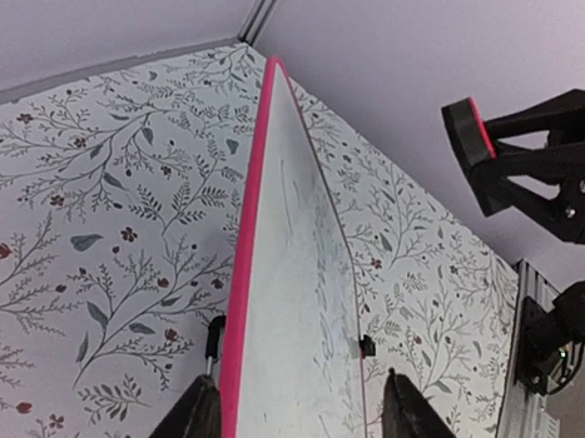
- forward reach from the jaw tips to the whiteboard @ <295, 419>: 2 in
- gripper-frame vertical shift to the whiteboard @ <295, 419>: 3 in down
